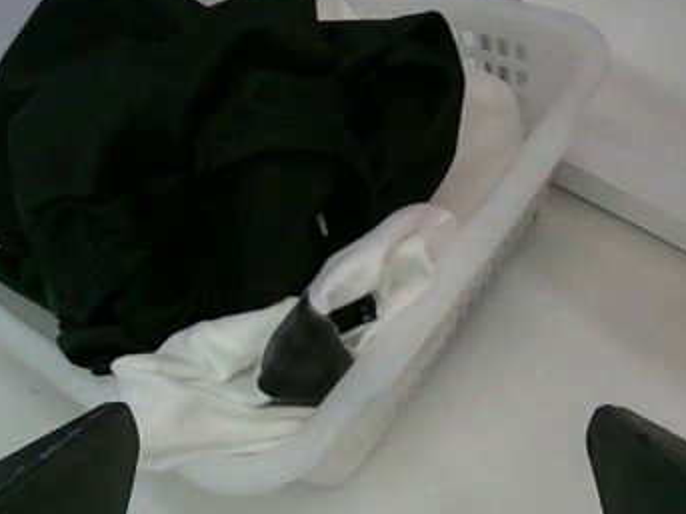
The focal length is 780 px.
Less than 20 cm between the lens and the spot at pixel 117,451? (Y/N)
Y.
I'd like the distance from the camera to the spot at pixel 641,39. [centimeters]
It's 49.4 cm away.
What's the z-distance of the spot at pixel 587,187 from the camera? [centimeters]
Roughly 41.6 cm.
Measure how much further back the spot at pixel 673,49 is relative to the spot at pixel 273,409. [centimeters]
The spot at pixel 673,49 sits 20.2 cm further back.
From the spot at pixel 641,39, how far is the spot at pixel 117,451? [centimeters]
Around 45.7 cm.
